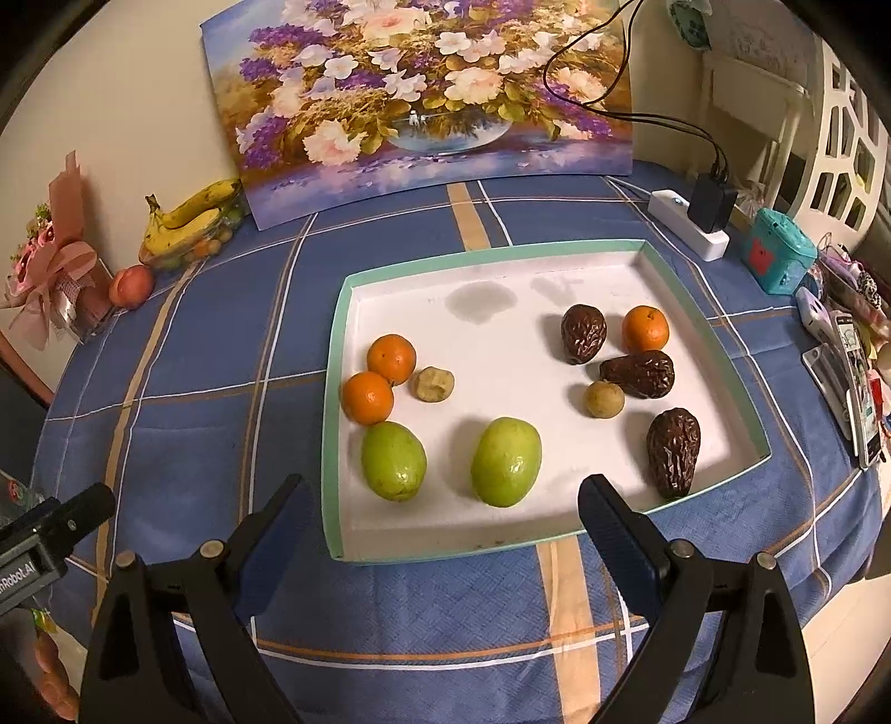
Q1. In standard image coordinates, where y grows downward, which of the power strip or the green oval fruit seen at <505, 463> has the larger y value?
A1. the green oval fruit

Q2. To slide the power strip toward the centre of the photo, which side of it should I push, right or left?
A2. right

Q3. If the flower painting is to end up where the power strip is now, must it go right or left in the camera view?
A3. right

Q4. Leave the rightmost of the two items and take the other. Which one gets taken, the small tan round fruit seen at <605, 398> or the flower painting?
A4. the flower painting

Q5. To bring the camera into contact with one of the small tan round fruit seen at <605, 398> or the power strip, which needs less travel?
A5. the small tan round fruit

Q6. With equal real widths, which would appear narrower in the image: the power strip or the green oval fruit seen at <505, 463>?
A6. the power strip

